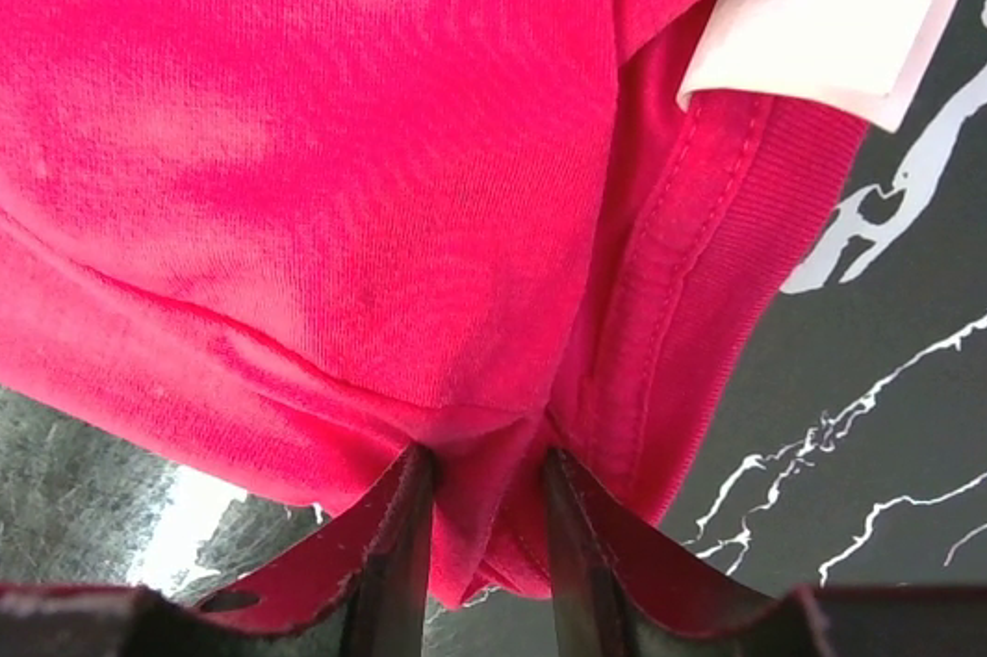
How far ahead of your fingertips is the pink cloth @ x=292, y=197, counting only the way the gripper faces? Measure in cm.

1.0 centimetres

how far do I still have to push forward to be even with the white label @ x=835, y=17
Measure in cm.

0.8 centimetres

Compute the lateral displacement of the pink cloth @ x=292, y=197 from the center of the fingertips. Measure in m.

left: 0.029 metres

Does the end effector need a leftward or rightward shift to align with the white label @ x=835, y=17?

right

